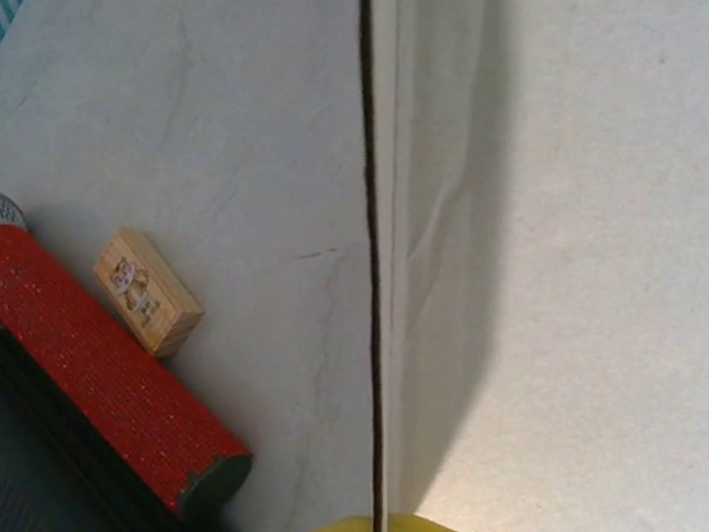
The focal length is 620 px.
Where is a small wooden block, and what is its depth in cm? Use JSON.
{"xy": [154, 302], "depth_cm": 28.1}
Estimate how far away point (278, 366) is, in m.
0.266
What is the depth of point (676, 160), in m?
0.189
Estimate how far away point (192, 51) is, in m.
0.290
